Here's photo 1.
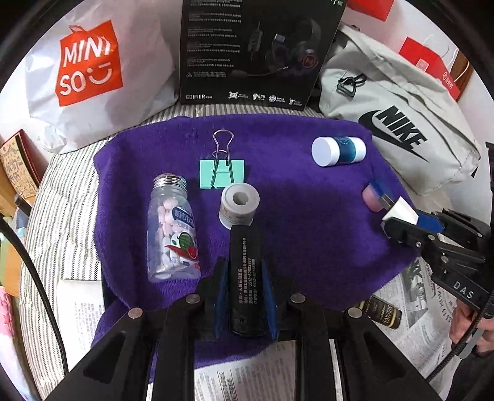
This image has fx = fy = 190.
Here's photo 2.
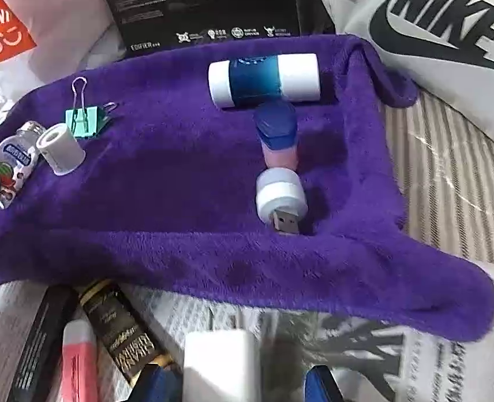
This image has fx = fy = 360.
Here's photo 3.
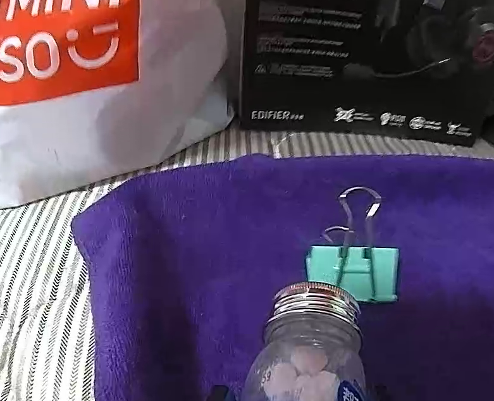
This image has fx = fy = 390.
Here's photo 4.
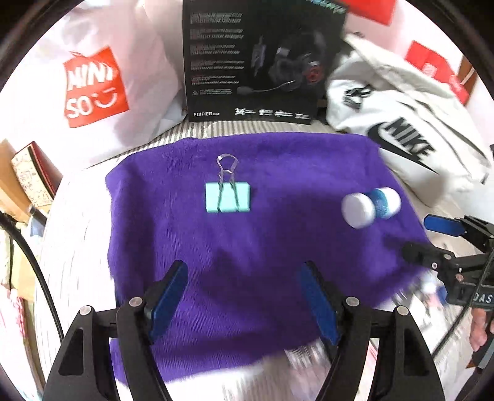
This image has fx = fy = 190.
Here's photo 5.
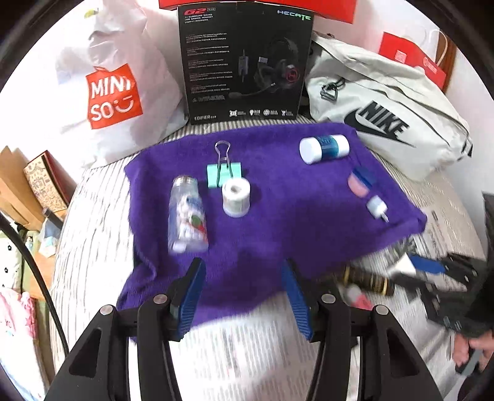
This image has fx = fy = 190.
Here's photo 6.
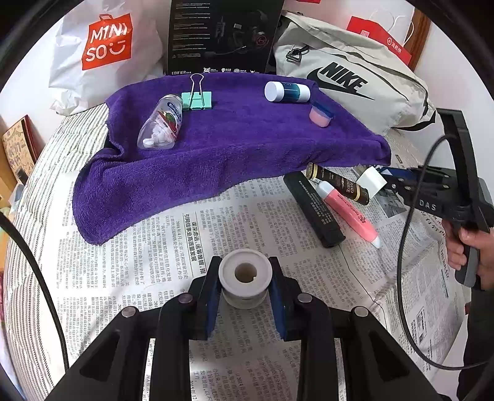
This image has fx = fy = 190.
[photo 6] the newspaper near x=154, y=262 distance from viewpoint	12 centimeters
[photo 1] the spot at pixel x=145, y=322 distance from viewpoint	6 centimeters
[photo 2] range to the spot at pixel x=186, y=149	23 centimeters
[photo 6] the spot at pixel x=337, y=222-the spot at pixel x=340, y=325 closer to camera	the spot at pixel x=340, y=325
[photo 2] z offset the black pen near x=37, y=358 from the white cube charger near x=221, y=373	4 centimeters
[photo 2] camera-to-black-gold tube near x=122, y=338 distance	14 centimeters
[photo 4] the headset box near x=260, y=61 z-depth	19 centimeters
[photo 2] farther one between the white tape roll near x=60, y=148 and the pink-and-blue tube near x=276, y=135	the white tape roll
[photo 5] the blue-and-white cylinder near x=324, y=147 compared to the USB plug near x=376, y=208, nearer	the USB plug
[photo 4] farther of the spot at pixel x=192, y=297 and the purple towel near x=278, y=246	the purple towel near x=278, y=246
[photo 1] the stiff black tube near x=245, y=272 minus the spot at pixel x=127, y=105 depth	-6 centimeters
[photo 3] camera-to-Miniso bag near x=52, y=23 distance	16 centimeters
